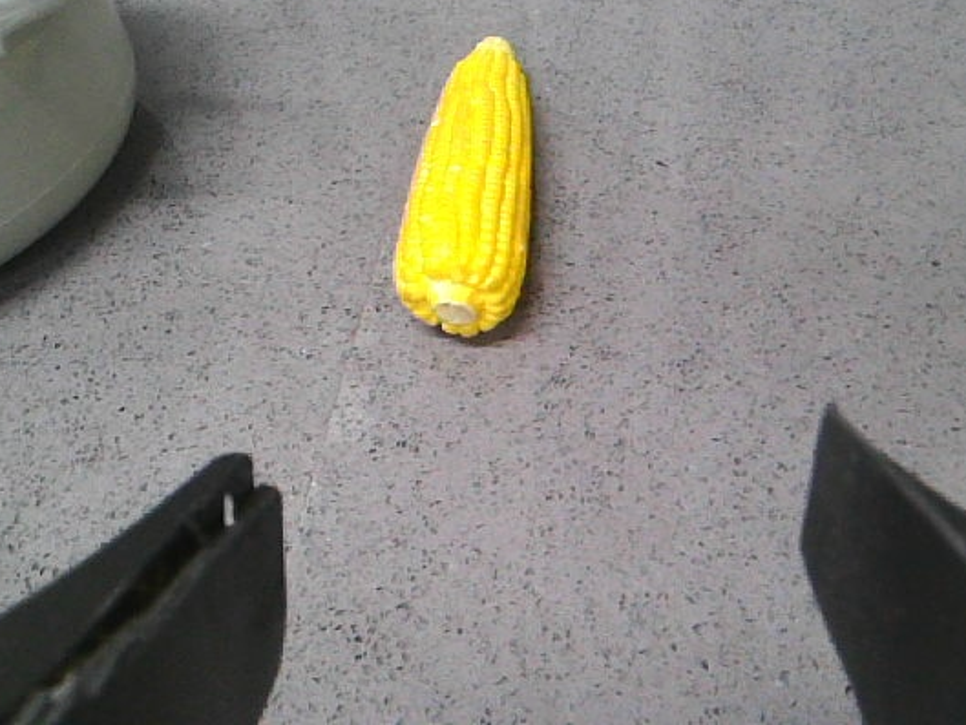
How far do I shift left or right to line up with the bright yellow husked corn cob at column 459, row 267? Use mm.
27 mm to the left
Teleop check — nudging the hand 500 mm forward, would it still be short of the bright yellow husked corn cob? Return a boolean.
false
